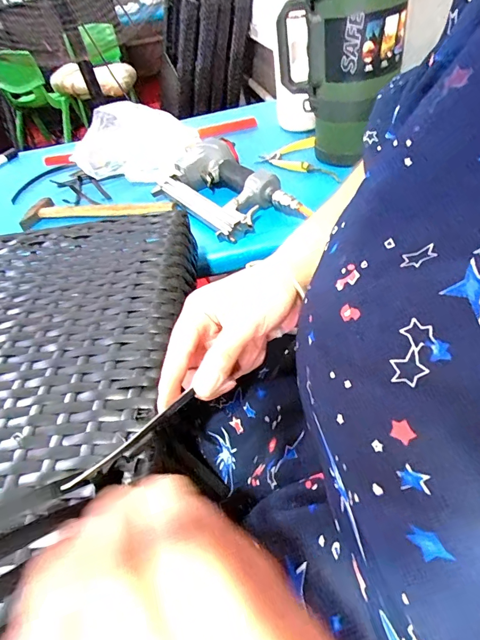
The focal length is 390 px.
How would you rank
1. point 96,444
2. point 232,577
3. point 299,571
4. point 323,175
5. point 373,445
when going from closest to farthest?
point 232,577
point 373,445
point 299,571
point 96,444
point 323,175

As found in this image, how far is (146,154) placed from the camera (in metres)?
0.823

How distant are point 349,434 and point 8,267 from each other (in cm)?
42.2

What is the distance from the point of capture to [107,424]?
0.272 m

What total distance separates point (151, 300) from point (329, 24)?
1.676ft

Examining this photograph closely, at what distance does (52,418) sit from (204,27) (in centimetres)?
183.7

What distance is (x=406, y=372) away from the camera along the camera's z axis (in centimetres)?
14.3

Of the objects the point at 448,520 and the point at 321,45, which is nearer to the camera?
the point at 448,520

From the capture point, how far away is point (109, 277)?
385mm

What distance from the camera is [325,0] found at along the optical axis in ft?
1.799

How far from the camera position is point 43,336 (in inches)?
13.64

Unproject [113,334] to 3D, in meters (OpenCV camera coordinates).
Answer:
(-0.108, 0.013, 0.331)

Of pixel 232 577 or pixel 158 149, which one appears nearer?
pixel 232 577

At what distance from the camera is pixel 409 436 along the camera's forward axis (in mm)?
130

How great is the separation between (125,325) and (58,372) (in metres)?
0.065

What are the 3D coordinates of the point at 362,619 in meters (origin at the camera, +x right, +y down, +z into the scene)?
(0.058, 0.141, 0.182)

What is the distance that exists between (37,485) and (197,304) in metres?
0.159

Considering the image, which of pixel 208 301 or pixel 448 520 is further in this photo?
pixel 208 301

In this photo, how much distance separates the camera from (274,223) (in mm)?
598

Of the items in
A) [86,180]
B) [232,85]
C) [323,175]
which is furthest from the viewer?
[232,85]

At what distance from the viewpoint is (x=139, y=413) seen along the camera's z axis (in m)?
0.275

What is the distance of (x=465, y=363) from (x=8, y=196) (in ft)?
2.983

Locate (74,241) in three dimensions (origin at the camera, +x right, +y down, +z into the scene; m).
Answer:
(-0.191, -0.090, 0.444)
